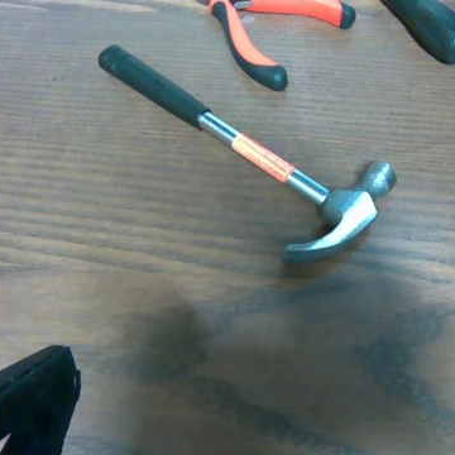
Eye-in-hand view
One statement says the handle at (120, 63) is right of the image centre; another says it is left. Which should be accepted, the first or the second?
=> The second.
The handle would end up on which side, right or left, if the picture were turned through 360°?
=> Left.
